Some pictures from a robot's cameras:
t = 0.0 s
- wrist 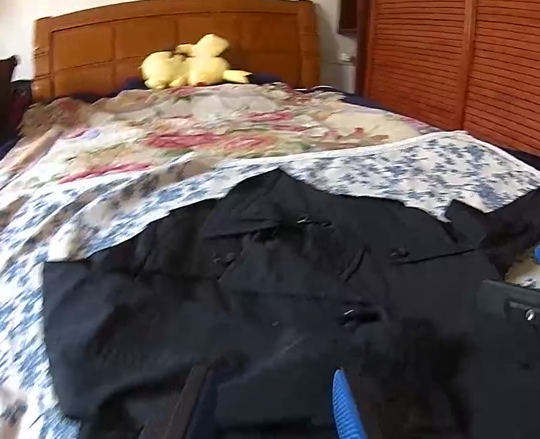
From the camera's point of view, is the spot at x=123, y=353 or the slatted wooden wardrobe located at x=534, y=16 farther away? slatted wooden wardrobe located at x=534, y=16
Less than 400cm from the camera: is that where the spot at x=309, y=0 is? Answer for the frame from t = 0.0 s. yep
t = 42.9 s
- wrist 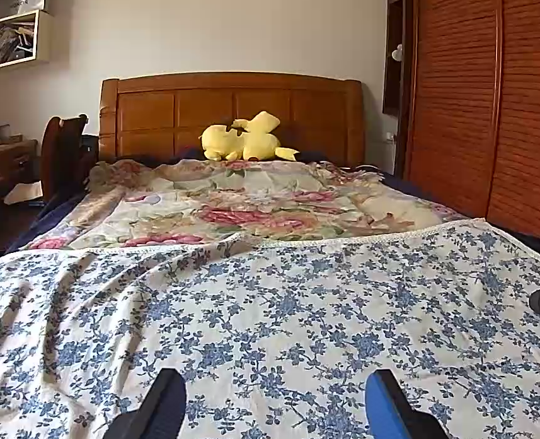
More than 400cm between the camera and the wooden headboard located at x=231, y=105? nope
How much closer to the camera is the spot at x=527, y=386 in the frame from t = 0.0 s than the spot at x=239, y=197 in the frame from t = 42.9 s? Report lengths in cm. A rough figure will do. 123
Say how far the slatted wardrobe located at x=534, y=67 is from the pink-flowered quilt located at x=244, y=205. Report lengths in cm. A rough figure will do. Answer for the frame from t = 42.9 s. 109
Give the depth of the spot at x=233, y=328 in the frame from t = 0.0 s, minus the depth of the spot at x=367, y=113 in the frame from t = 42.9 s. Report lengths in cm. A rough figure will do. -190
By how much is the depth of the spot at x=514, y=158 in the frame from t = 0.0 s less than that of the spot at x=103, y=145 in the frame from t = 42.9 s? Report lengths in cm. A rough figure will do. 114
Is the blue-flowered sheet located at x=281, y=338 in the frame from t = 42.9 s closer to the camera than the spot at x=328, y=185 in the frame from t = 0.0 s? yep
